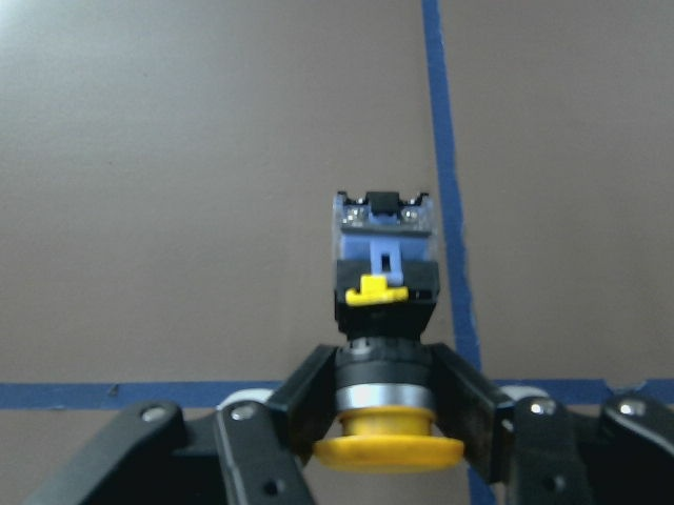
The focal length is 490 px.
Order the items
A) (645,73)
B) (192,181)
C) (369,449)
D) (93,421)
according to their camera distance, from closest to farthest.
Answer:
1. (369,449)
2. (93,421)
3. (192,181)
4. (645,73)

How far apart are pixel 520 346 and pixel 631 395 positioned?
92mm

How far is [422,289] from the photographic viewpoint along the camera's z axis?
141 millimetres

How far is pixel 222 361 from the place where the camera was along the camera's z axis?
19.0 centimetres

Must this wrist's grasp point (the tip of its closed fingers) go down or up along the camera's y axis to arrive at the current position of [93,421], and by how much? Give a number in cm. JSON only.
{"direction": "down", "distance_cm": 2.4}

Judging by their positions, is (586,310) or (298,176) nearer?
(586,310)

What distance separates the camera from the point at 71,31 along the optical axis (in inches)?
10.48

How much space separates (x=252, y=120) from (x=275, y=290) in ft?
0.30

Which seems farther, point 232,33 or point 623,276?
point 232,33

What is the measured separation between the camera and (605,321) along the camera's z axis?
20.1cm

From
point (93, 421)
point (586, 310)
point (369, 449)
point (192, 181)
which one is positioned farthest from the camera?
point (192, 181)

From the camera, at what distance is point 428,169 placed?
9.13 inches

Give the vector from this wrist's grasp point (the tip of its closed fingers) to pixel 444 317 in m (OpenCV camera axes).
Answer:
(0.029, -0.012, 0.041)

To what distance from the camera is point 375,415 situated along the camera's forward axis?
0.13 metres

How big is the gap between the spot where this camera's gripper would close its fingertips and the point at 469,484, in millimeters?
56

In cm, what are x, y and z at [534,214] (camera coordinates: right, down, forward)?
(8.5, -1.7, 22.3)

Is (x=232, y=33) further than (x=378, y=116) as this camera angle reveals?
Yes

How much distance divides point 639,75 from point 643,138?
4.4cm

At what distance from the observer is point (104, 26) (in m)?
0.27

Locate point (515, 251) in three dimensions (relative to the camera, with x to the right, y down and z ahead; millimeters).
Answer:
(74, 0, 214)

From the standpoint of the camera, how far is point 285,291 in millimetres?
203

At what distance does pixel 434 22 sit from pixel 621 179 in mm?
132

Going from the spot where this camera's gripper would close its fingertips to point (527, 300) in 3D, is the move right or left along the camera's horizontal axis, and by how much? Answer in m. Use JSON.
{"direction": "right", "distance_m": 0.064}

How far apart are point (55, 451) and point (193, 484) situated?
10.8 centimetres

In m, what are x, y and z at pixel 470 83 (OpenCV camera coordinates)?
(0.065, -0.087, 0.257)

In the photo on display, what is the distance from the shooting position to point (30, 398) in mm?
182

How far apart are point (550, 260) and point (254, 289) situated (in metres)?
0.13
